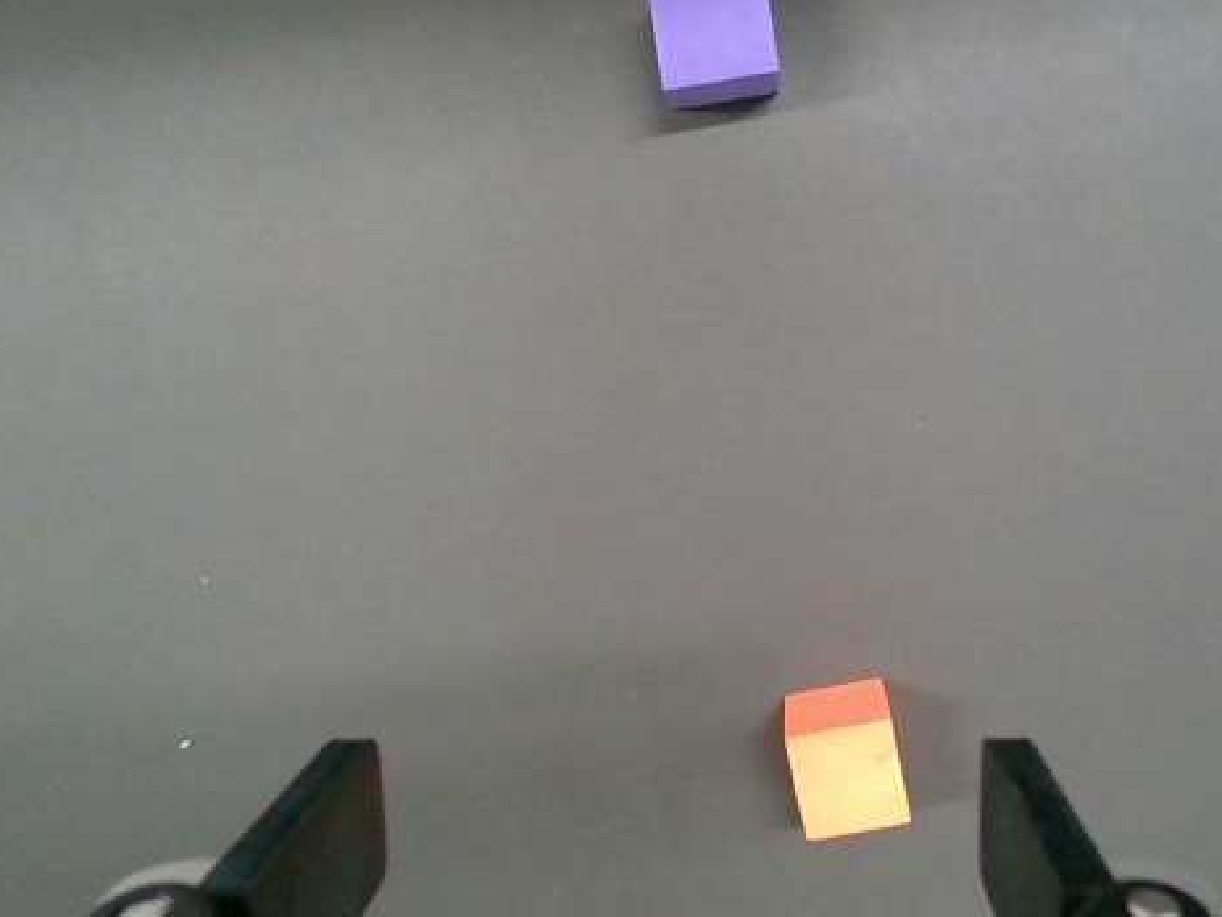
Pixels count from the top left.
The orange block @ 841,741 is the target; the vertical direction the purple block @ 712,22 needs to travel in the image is down.
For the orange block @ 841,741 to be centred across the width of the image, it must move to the left.
